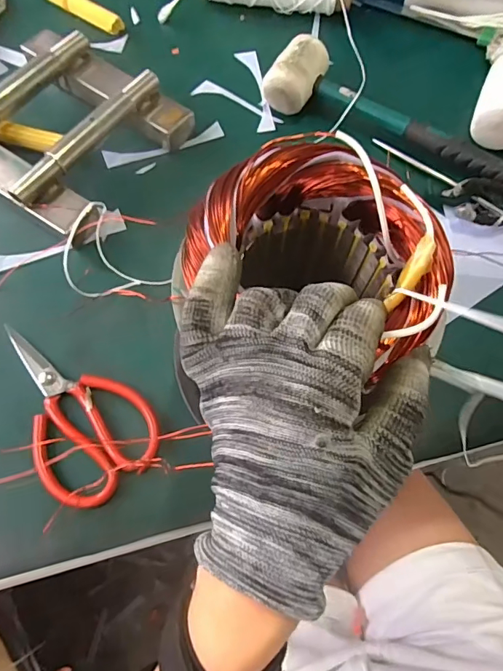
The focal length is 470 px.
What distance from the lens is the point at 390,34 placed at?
0.528 metres

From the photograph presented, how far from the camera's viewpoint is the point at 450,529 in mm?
523

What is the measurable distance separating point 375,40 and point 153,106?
0.272m

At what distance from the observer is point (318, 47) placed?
1.507 ft

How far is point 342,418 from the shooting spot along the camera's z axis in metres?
0.175

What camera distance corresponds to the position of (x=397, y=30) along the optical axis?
0.531 metres

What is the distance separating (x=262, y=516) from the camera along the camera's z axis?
179mm

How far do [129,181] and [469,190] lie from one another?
32.3 centimetres

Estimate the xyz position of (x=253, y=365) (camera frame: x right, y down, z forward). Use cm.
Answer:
(0.1, 1.2, 18.7)

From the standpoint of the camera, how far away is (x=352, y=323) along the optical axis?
19.1 centimetres

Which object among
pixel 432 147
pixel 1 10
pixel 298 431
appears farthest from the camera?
pixel 1 10

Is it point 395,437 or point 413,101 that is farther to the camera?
point 413,101

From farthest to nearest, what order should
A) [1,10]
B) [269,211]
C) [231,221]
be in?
[1,10] → [269,211] → [231,221]

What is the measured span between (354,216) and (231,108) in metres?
0.288

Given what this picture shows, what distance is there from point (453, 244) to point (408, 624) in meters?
0.366

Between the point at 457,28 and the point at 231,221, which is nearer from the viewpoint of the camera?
the point at 231,221

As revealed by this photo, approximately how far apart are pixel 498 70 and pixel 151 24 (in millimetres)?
382

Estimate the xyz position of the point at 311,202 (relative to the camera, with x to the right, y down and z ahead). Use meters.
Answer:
(0.036, -0.078, 0.270)

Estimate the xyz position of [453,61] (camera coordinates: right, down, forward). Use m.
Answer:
(0.225, -0.306, 0.506)

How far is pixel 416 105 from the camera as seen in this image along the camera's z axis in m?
0.484

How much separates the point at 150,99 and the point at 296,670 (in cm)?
56.8

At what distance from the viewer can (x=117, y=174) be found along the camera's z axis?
1.488 feet
